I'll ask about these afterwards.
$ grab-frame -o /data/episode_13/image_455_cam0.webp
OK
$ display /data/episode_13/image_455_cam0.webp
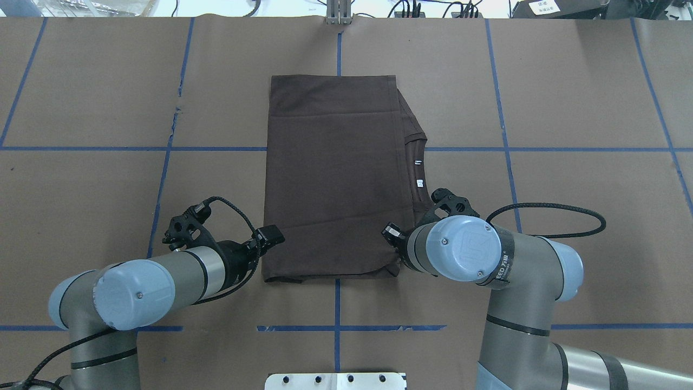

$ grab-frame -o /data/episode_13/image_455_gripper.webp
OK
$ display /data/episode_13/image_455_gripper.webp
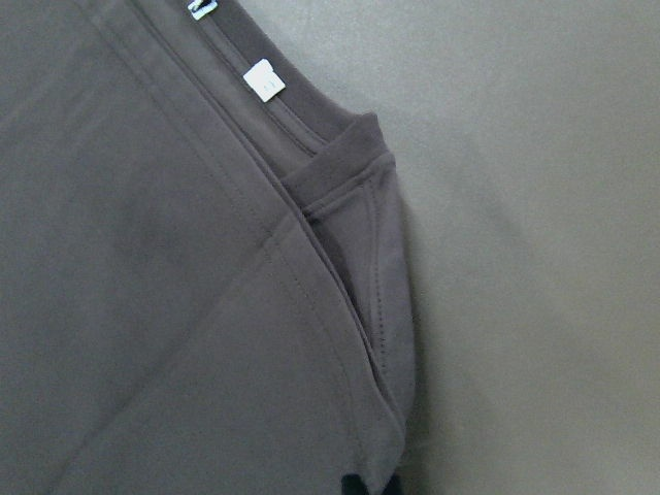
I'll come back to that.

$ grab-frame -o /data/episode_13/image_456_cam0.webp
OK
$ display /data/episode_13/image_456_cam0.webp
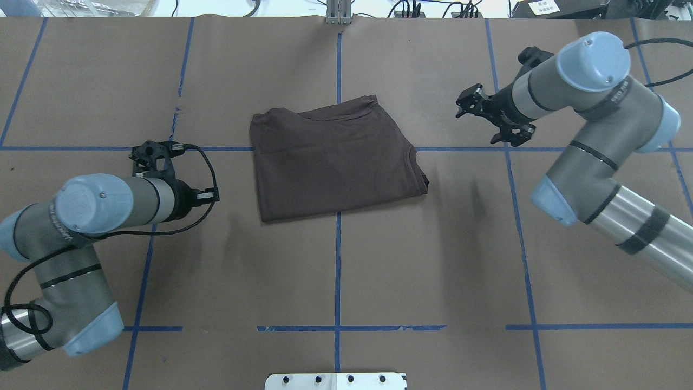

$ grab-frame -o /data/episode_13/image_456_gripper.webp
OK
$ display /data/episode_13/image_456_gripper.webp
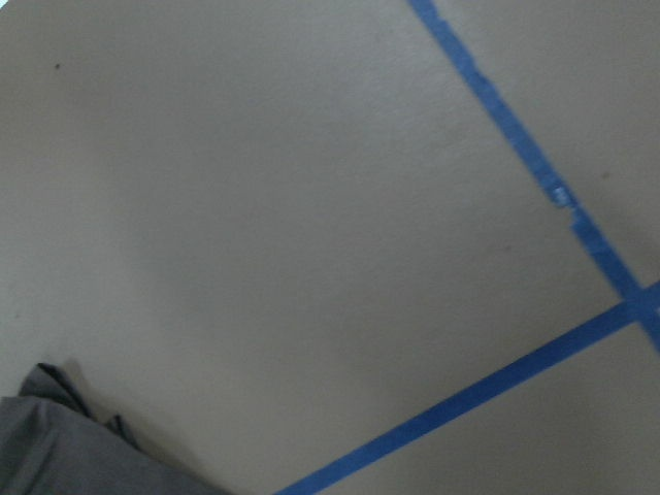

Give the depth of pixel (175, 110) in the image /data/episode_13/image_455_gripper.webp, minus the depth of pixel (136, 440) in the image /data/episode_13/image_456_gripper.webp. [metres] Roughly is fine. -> -0.06
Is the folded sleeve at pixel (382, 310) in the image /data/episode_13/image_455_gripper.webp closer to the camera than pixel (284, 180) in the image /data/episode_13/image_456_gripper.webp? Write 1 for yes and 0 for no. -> 1
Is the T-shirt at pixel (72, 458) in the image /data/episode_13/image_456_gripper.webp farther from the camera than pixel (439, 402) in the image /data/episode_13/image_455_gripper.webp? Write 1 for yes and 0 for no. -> 1
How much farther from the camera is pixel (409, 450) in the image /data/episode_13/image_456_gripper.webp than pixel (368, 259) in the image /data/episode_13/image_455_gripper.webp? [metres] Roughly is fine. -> 0.04
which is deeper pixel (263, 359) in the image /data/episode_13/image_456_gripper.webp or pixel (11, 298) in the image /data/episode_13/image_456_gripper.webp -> pixel (11, 298) in the image /data/episode_13/image_456_gripper.webp
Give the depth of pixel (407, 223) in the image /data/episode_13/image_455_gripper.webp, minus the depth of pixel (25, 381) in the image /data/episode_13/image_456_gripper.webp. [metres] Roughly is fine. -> -0.11
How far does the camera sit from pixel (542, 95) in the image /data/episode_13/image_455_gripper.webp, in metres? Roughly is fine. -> 0.20
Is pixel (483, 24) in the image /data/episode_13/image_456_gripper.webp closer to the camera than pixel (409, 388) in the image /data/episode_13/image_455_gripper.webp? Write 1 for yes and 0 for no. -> 0
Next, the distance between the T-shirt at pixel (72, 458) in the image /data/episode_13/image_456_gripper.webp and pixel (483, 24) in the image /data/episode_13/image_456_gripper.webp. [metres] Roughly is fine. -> 0.35
